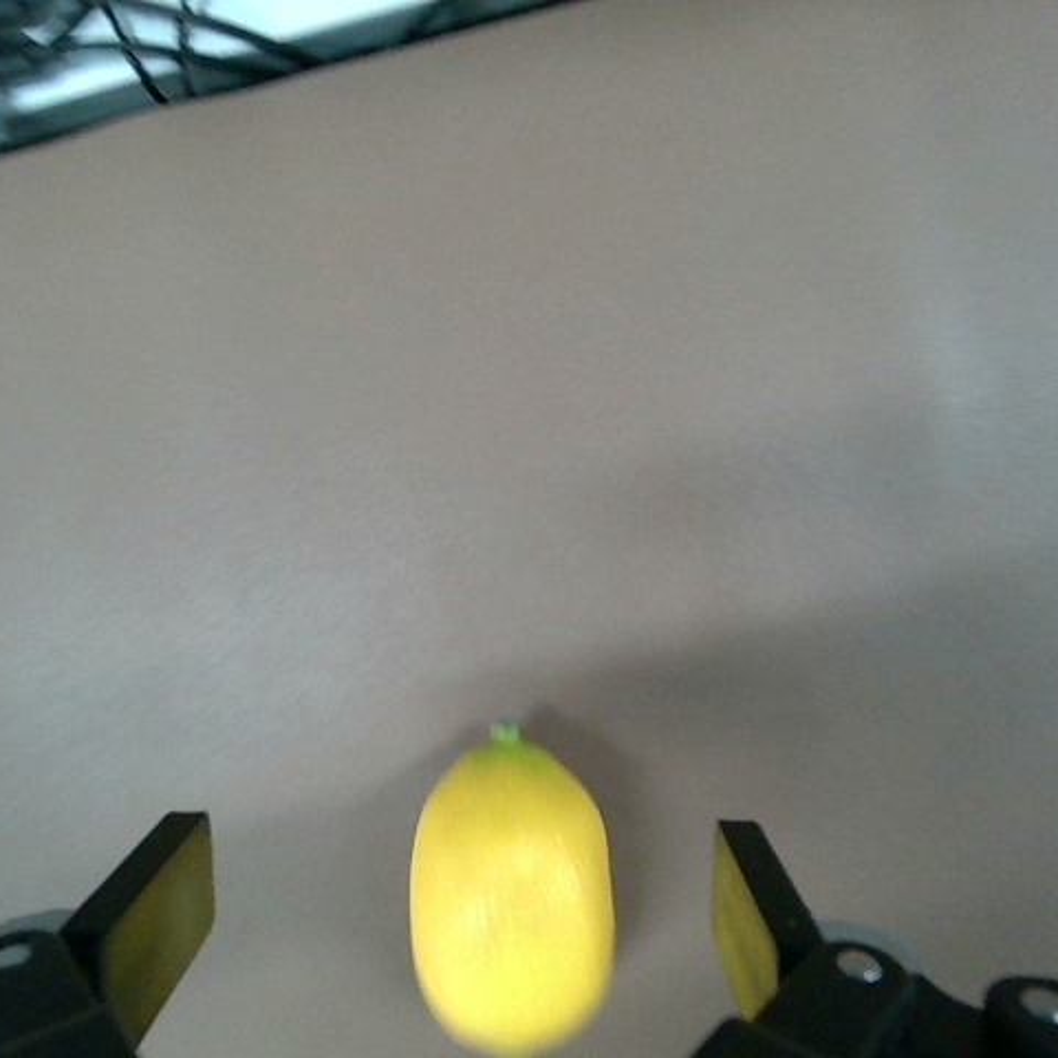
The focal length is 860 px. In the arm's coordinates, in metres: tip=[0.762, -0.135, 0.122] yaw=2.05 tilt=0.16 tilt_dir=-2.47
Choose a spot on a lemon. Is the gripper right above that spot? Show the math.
Lemon: at (508, 876)
Where the gripper would land: (494, 769)
Offset right in the image ≈ 0.005 m
Offset up in the image ≈ -0.026 m
Image right, in the arm's axes = (cos(yaw), sin(yaw)) = (cos(2.05), sin(2.05)) = (-0.461, 0.887)
Image up, in the arm's axes = (-sin(yaw), cos(yaw)) = (-0.887, -0.461)
Move = offset right * image right + offset up * image up = 0.005 * (-0.461, 0.887) + (-0.026) * (-0.887, -0.461) = (0.021, 0.016) m
Target = tip + move = (0.762, -0.135) + (0.021, 0.016) = (0.783, -0.119) m
Length of the move = sqrt(0.021^2 + 0.016^2) = 0.026 m
Lined up (within 0.02 m)? 0.026 >= 0.02, so no
